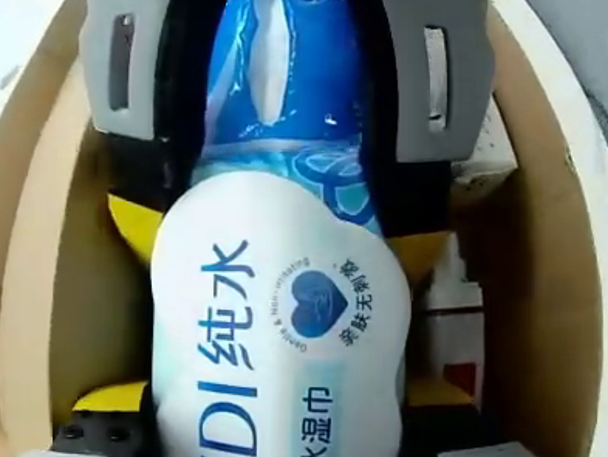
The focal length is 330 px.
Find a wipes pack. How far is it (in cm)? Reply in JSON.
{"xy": [283, 305], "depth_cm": 8.1}
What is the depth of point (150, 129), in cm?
8.1
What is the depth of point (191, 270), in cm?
9.2
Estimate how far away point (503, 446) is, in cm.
5.1
